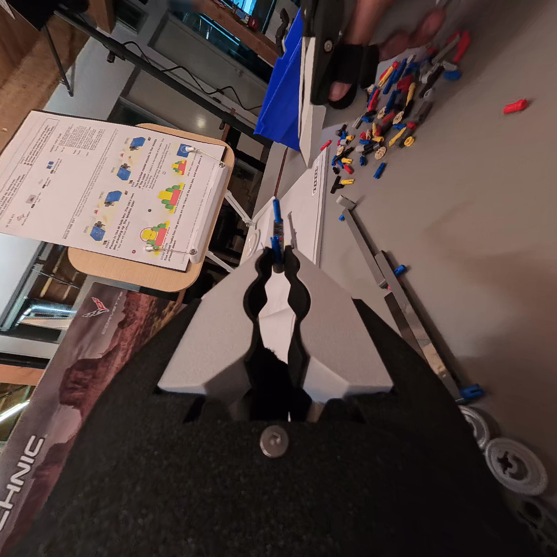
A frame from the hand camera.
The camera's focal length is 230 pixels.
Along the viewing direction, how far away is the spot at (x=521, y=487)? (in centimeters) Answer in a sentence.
Seen from the camera, the spot at (x=521, y=487) lies at a depth of 9.4 cm.
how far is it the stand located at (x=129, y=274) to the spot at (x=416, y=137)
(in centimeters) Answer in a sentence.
From the stand located at (x=129, y=274) to the spot at (x=416, y=137) it is 46.0 cm.
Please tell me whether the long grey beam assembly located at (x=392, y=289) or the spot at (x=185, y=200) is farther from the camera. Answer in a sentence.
Depth comparison of the long grey beam assembly located at (x=392, y=289) and the spot at (x=185, y=200): the farther is the spot at (x=185, y=200).
